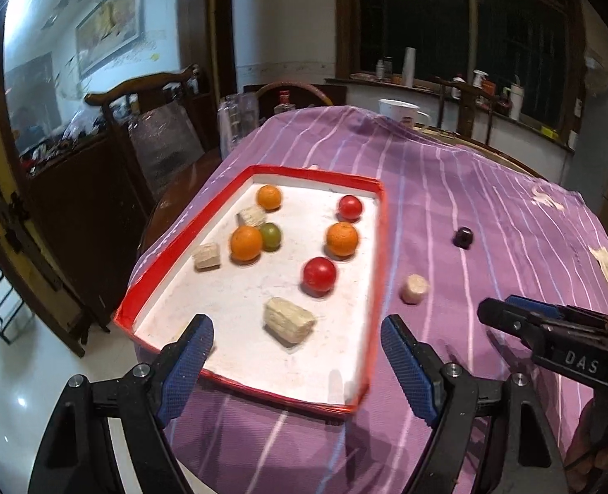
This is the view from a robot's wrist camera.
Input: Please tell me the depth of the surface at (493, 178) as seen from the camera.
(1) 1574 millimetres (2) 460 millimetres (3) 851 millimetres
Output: 2
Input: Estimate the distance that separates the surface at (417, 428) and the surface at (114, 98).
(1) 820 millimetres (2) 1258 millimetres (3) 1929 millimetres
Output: 1
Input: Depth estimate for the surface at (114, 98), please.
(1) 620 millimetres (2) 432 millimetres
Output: 2
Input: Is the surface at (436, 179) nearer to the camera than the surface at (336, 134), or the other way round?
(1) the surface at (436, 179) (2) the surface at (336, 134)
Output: 1
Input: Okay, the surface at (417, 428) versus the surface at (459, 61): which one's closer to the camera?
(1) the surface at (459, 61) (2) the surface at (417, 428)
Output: 2
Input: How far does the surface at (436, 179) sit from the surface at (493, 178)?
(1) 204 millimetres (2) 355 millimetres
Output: 1
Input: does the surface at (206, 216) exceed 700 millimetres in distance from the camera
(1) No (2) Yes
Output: 1
